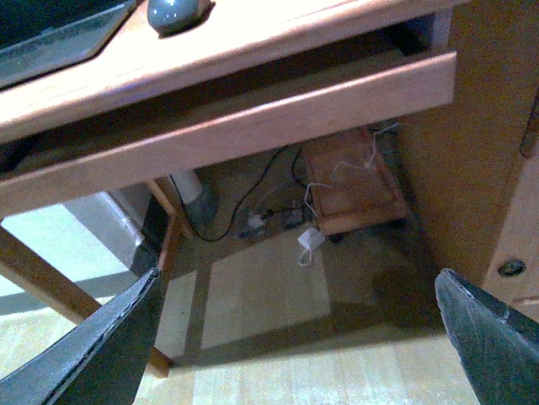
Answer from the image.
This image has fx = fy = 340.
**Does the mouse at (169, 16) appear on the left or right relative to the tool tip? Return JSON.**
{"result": "left"}

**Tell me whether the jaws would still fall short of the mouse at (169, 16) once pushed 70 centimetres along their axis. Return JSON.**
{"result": false}

